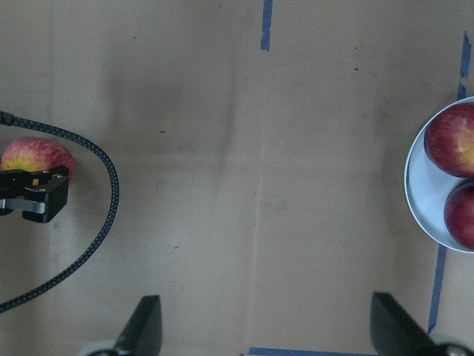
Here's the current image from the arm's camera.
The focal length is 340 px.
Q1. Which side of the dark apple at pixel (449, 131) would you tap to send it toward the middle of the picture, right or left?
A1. right

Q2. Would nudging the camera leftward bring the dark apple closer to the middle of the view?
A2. no

